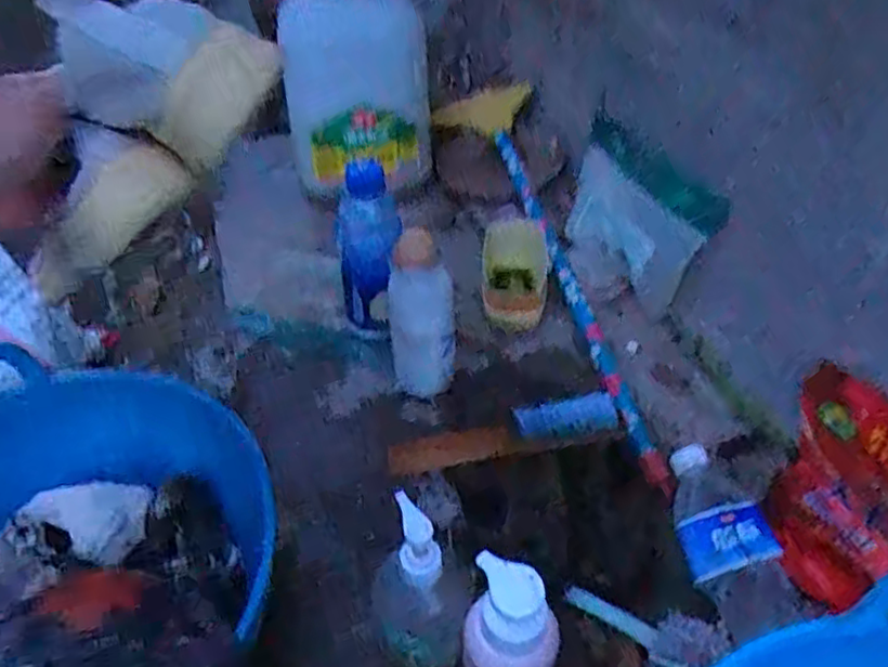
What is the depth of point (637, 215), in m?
0.884
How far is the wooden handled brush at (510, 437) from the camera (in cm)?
65.6
